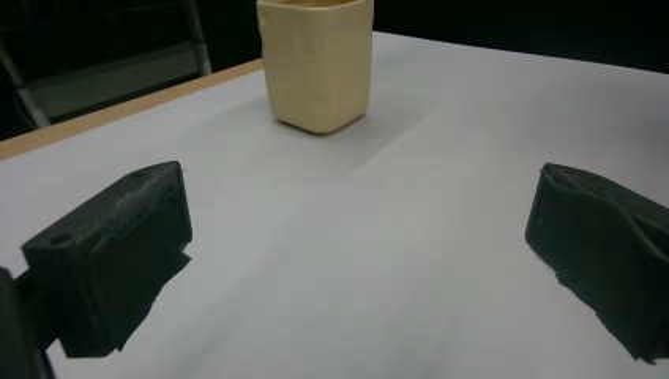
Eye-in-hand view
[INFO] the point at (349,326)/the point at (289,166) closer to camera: point at (349,326)
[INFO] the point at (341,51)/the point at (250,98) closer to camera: point at (341,51)
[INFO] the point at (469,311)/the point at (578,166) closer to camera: point at (469,311)
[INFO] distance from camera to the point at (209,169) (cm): 28.2
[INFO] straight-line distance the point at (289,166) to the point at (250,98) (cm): 16.1
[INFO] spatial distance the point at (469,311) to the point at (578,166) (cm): 18.8
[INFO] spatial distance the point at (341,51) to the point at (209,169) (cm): 14.6
